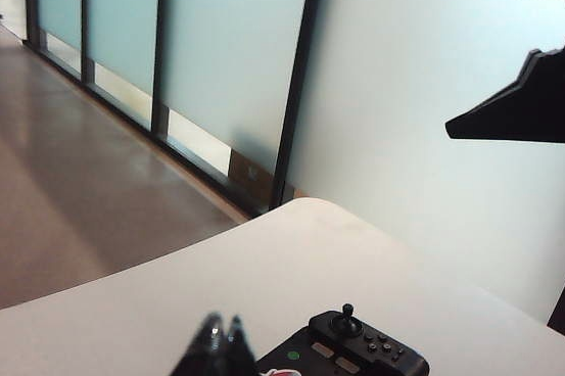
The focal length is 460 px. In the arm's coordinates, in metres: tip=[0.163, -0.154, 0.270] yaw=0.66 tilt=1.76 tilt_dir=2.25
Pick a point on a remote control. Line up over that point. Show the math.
Remote control: pixel (352, 368)
Going straight down, the gripper lands: below the picture
Offset right in the picture ≈ 0.100 m
Offset up in the picture ≈ 0.231 m
Picture right, in the arm's axes = (cos(yaw), sin(yaw)) = (cos(0.66), sin(0.66)) = (0.790, 0.613)
Picture up, in the arm's axes = (-sin(yaw), cos(yaw)) = (-0.613, 0.790)
Move = offset right * picture right + offset up * picture up = 0.100 * (0.790, 0.613) + 0.231 * (-0.613, 0.790) = (-0.063, 0.244) m
Target = tip + move = (0.163, -0.154) + (-0.063, 0.244) = (0.100, 0.090) m
Length of the move = sqrt((-0.063)^2 + 0.244^2) = 0.252 m
Lined up already (within 0.02 m)? 0.252 >= 0.02, so no
